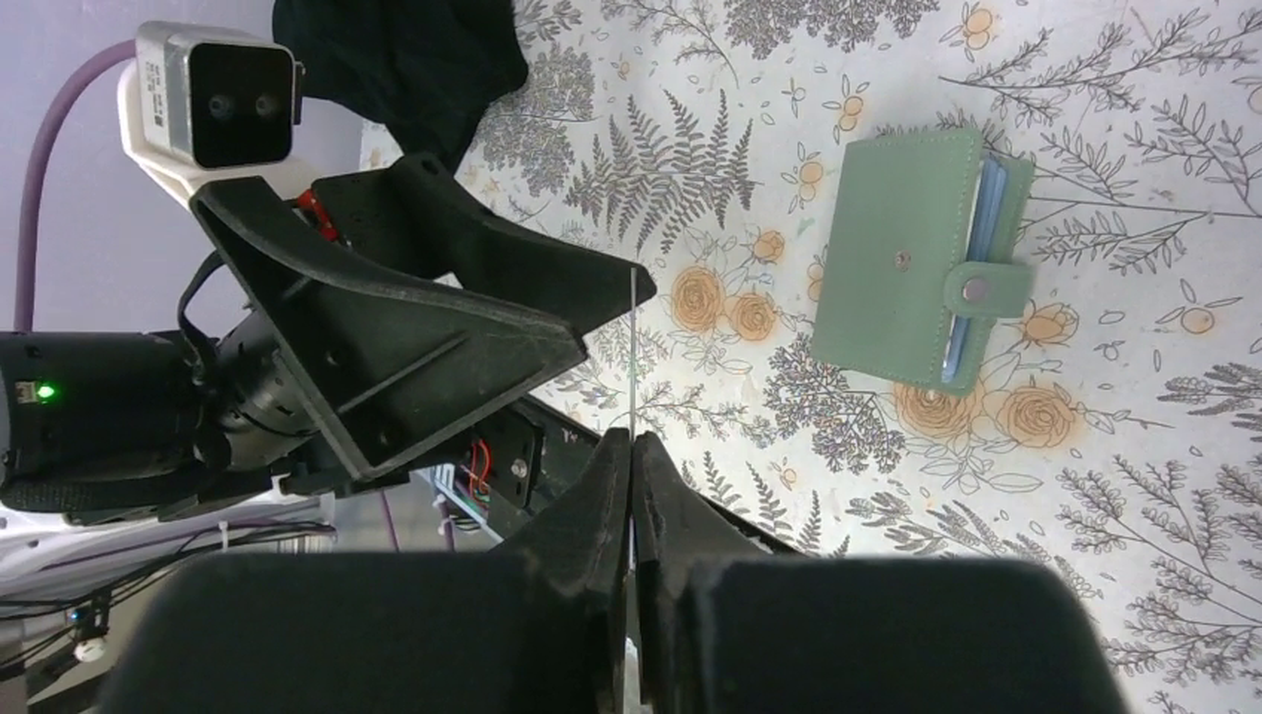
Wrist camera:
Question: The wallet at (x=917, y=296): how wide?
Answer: 8.6 cm

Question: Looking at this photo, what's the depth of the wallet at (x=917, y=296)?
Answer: 26.6 cm

